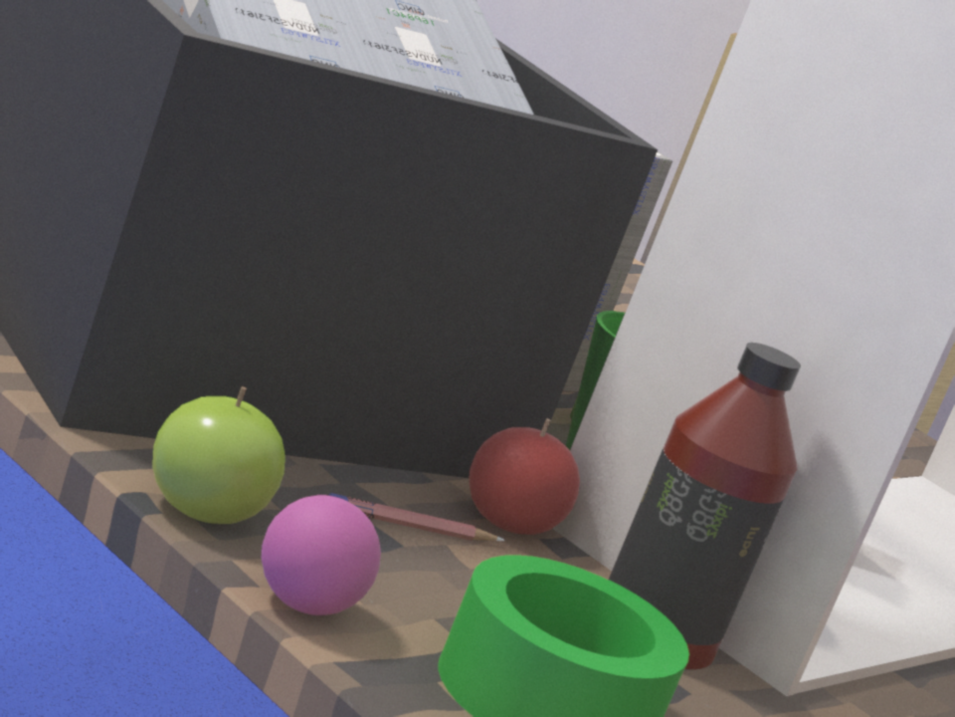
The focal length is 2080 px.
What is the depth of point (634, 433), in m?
1.17
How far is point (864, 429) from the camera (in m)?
1.07
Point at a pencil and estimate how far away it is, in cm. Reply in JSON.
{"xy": [419, 520], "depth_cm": 113.2}
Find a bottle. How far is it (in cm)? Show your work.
Position in the image: (713, 502)
Edge pixels: (652, 474), (771, 526)
Span in pixels = sqrt((771 - 652)^2 + (526 - 474)^2) = 130 px
True span: about 6.7 cm
Depth = focal length * true span / span in pixels = 2080 * 6.7 / 130 = 107.2 cm
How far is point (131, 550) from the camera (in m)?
1.03
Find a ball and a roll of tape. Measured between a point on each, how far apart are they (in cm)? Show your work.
Ball: at (320, 555), depth: about 96.3 cm
Roll of tape: at (546, 668), depth: about 93.5 cm
Difference across the image: about 11.5 cm
Depth difference = 96.3 - 93.5 = 2.8 cm
Distance = sqrt(difference across the image^2 + depth difference^2) = sqrt(11.5^2 + 2.8^2) = 11.8 cm
